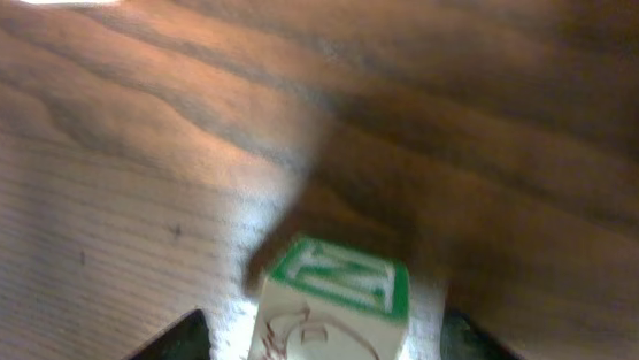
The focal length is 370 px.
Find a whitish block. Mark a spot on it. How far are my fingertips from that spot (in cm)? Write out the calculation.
Where the fingertips would meet: at (318, 342), depth ~ 9.5 cm
Whitish block: at (335, 303), depth ~ 7.2 cm
Ahead = object depth - fingertip depth = 7.2 - 9.5 = -2.3 cm
Right of the fingertips ~ 0.3 cm
Down from the fingertips ~ -1.6 cm
Distance = sqrt(ahead**2 + right**2 + down**2) = sqrt((-2.3)**2 + 0.3**2 + (-1.6)**2) = 2.8 cm
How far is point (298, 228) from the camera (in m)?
0.101
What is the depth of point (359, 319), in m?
0.071
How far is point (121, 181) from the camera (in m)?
0.110
